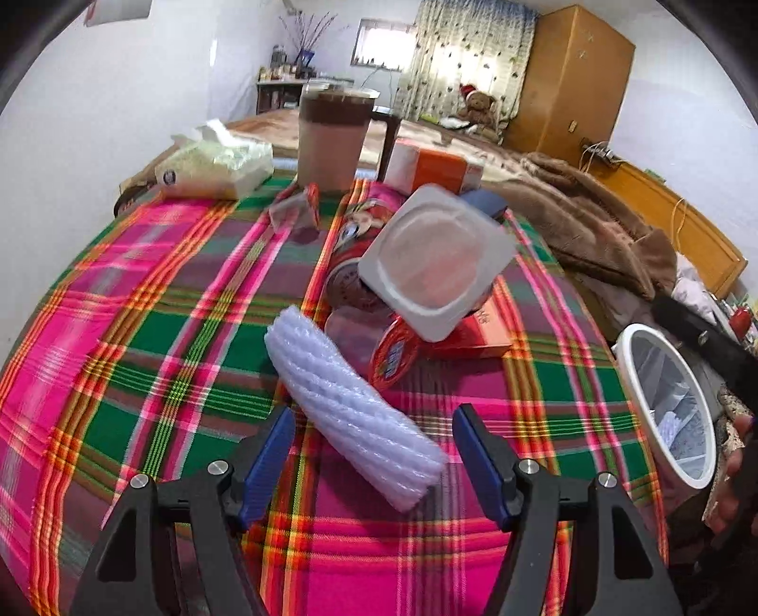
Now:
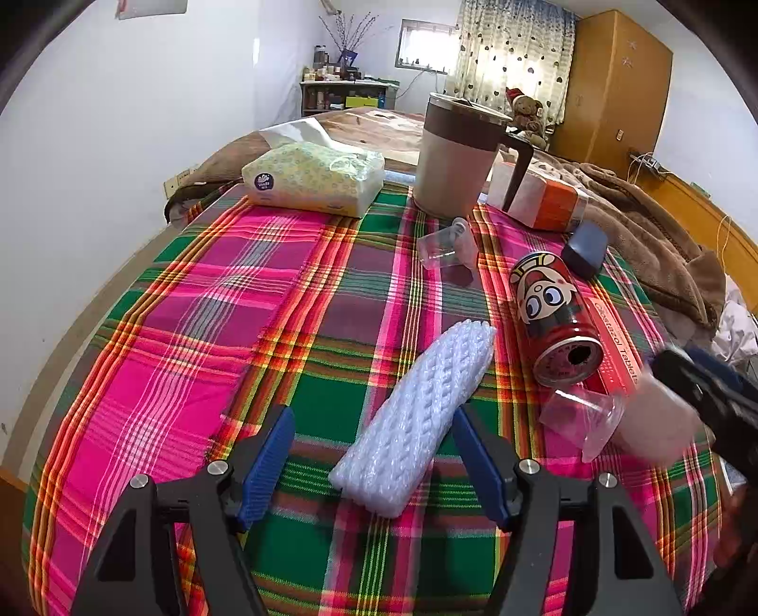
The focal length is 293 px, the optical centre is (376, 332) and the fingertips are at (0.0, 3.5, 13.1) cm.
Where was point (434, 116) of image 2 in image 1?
[304, 105]
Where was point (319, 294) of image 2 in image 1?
[181, 258]
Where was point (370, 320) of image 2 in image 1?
[209, 272]
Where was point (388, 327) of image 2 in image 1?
[221, 276]
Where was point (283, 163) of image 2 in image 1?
[183, 161]
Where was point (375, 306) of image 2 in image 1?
[218, 262]
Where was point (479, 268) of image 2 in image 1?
[330, 230]
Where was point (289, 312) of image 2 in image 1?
[157, 271]
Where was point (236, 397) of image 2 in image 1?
[108, 328]
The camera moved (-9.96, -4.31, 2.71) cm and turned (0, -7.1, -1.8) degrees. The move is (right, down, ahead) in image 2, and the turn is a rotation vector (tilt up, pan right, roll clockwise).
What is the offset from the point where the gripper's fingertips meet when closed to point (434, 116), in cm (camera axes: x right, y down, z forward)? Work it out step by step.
In image 1: (304, 105)
Lens distortion: too large to triangulate
Estimated depth ≈ 22.3 cm
Right of the camera ≈ 5.7 cm
Down from the camera ≈ -21.1 cm
From the fingertips = (right, down, depth) - fingertips = (5.7, -21.1, 22.3) - (0.0, 3.5, 13.1) = (5.7, -24.6, 9.2) cm
Between the fingers? no
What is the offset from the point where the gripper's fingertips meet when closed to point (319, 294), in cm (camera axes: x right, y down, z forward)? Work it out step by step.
In image 1: (181, 258)
Lens distortion: too large to triangulate
Estimated depth ≈ 19.7 cm
Right of the camera = (x - centre x) · depth / focal length = (319 - 376) · 19.7 / 293 = -3.8 cm
Down from the camera = (y - centre y) · depth / focal length = (294 - 332) · 19.7 / 293 = -2.6 cm
From the fingertips = (right, down, depth) - fingertips = (-3.8, -2.6, 19.7) - (0.0, 3.5, 13.1) = (-3.8, -6.1, 6.6) cm
Between the fingers? no
